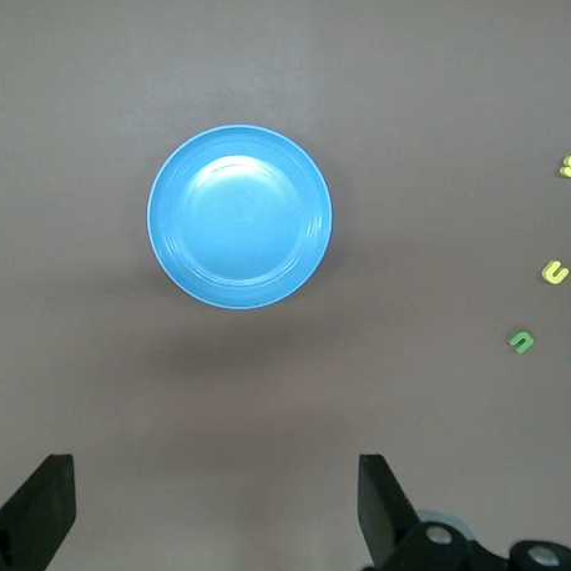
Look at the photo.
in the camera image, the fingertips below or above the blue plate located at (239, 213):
below
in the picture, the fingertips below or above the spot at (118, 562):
above
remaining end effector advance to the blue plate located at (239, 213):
0.381 m
